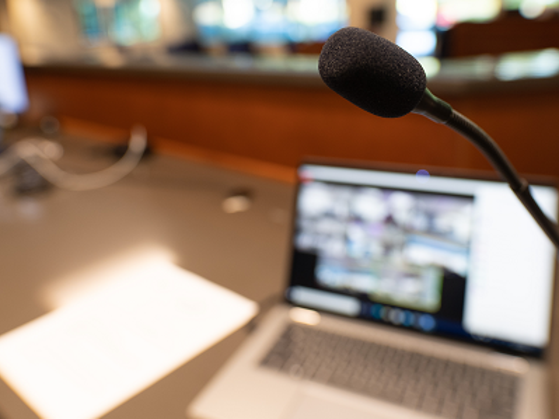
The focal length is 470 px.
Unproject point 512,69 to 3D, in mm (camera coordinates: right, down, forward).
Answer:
(556, -335, 1111)

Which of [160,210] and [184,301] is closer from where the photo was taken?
[184,301]

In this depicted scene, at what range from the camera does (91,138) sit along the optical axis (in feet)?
6.73

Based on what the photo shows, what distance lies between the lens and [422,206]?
2.28 ft

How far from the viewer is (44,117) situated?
238 centimetres

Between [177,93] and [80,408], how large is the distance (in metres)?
1.26

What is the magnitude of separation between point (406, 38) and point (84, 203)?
14.0ft

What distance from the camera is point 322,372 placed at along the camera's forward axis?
638mm

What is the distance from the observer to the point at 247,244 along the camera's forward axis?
1042 millimetres

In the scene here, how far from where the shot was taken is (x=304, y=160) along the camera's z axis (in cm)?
78

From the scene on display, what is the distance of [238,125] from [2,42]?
1.18m

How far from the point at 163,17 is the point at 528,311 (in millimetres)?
9636

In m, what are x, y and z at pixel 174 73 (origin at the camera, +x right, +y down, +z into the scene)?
(-0.36, -0.47, 1.61)

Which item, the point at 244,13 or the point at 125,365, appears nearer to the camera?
the point at 125,365

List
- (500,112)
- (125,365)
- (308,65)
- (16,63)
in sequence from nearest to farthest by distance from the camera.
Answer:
(125,365) → (500,112) → (308,65) → (16,63)

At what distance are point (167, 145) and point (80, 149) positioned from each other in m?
0.38

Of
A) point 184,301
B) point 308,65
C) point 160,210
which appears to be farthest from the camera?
point 308,65

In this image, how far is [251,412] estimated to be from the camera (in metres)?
0.58

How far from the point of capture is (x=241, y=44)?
6.98 metres

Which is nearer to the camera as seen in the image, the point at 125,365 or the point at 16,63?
the point at 125,365

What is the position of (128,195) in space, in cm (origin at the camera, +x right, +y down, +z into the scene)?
(-44, -4, 137)

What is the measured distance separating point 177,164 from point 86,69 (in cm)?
74

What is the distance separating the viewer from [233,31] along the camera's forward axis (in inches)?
348
